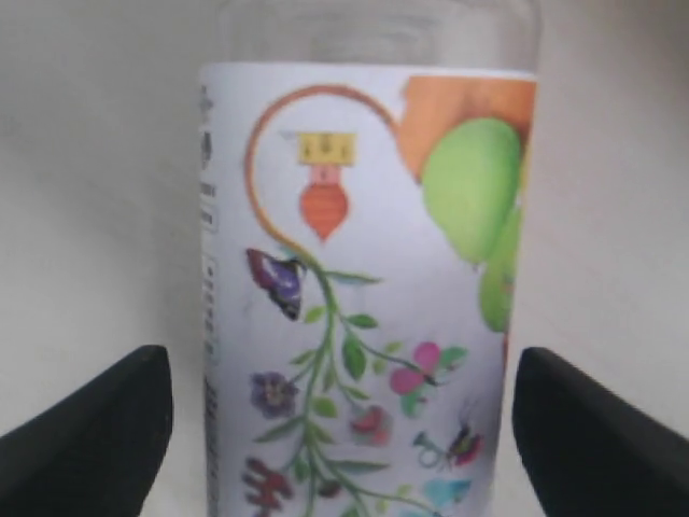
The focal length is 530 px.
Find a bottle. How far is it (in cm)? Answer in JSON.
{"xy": [367, 126], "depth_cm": 7.8}
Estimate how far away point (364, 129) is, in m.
0.078
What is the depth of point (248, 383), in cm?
8.9
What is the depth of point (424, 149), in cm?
7.9
